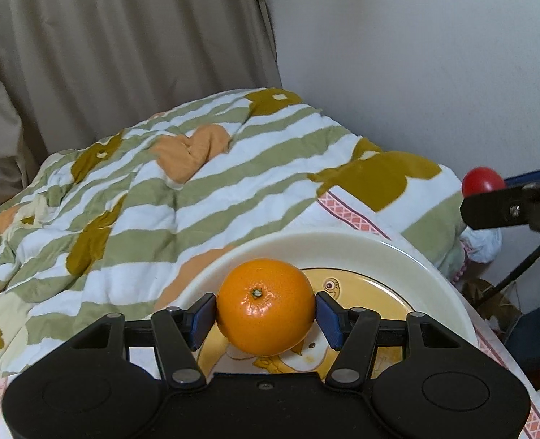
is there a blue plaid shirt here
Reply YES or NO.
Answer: NO
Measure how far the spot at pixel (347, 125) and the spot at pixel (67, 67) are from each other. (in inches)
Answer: Approx. 45.1 inches
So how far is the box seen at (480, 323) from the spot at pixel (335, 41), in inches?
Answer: Box not visible
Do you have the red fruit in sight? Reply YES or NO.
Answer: YES
